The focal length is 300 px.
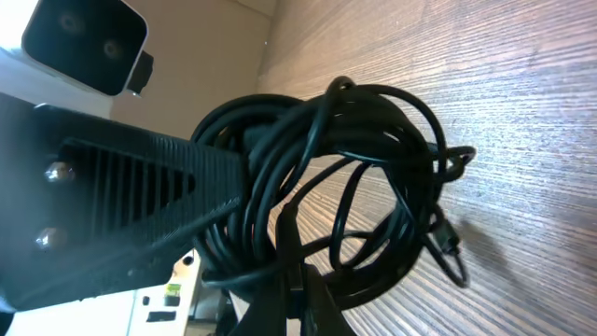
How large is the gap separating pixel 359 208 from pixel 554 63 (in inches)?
7.05

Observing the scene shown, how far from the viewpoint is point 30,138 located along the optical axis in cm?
9.6

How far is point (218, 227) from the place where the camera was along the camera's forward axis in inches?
3.68

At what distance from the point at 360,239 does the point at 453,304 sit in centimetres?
10.4

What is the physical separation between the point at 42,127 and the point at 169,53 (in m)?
0.739

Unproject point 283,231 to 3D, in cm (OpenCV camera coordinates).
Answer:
(-0.4, 2.1, 10.1)

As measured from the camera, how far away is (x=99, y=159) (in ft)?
0.312

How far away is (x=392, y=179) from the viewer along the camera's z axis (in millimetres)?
107

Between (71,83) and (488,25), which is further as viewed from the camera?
(488,25)

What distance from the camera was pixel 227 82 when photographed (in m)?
0.800

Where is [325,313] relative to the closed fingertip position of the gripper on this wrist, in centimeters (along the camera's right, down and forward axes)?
(0.6, -0.5, -3.3)

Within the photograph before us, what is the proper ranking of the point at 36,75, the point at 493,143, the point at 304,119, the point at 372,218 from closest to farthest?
the point at 304,119 → the point at 36,75 → the point at 493,143 → the point at 372,218

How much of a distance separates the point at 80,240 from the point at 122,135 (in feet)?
0.111

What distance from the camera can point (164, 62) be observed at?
745mm

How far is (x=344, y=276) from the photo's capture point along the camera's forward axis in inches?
4.45

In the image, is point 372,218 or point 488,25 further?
point 372,218

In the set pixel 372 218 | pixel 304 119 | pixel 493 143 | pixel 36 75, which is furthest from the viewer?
pixel 372 218

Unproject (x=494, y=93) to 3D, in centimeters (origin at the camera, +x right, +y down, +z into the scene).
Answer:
(12.5, -4.6, 18.8)

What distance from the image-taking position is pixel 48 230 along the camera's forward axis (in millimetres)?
91

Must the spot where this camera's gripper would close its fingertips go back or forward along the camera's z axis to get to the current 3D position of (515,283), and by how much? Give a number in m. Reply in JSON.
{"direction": "forward", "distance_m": 0.061}

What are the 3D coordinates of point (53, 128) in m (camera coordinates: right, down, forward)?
(-0.078, -0.013, 0.097)

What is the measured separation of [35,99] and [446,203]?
22.9 centimetres

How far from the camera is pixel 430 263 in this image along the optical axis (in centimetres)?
20.5

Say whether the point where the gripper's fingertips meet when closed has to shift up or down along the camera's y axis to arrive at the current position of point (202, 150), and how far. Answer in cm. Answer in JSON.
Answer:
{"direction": "up", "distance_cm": 4.0}

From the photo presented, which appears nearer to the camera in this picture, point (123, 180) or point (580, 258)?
point (123, 180)

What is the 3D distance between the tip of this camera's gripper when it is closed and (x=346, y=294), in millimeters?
28

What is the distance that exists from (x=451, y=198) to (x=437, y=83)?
9.2cm
